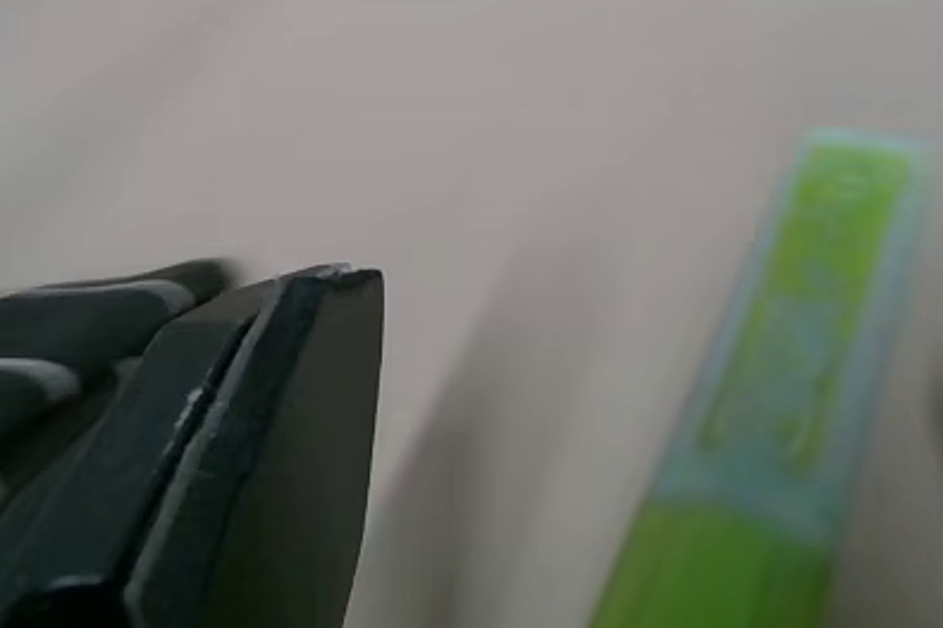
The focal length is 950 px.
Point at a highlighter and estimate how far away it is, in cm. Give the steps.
Pixel: (757, 516)
Opposite edges: (671, 438), (842, 511)
Size in the image = sqrt((842 - 671)^2 + (511 - 438)^2) = 186 px
Real size: about 2.4 cm
Depth = focal length * real size / size in the image = 950 * 2.4 / 186 = 12.3 cm
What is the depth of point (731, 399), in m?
0.127
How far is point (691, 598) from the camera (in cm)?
10.9
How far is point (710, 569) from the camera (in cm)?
11.1
